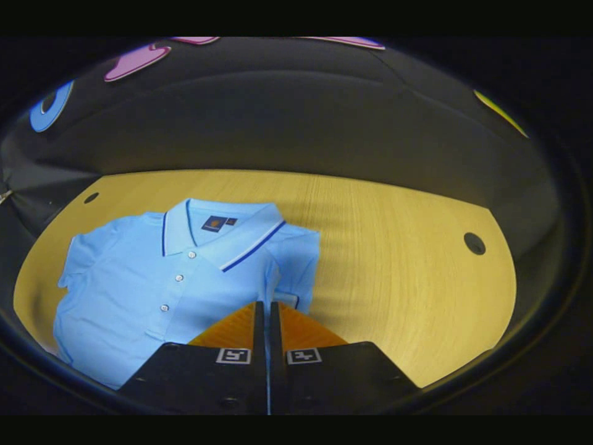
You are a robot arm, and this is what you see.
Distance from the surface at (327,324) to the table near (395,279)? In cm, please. 10 centimeters or so.
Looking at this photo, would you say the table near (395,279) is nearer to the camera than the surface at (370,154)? Yes.
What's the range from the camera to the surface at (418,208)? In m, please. Approximately 0.30 meters.
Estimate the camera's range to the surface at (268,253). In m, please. Approximately 0.22 meters.
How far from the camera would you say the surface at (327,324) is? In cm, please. I'd say 17 centimeters.
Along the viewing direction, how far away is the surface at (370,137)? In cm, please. 25 centimeters from the camera.
